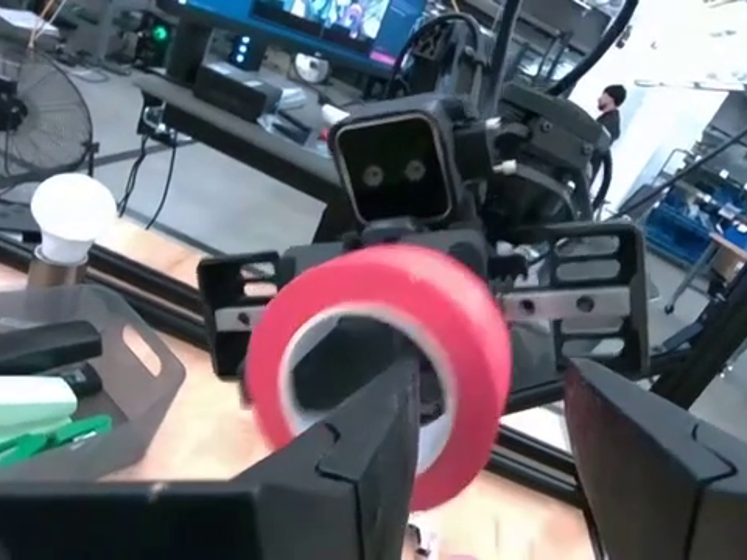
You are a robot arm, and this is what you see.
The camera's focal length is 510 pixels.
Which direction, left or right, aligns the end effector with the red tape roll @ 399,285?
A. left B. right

A

